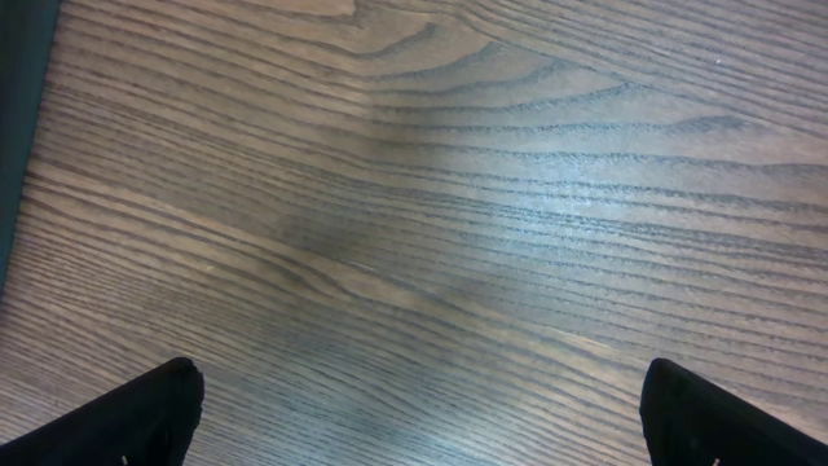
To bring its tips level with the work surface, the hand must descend 10.9 cm.
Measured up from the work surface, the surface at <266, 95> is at 0.0 cm.
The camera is 20.1 cm above the work surface.
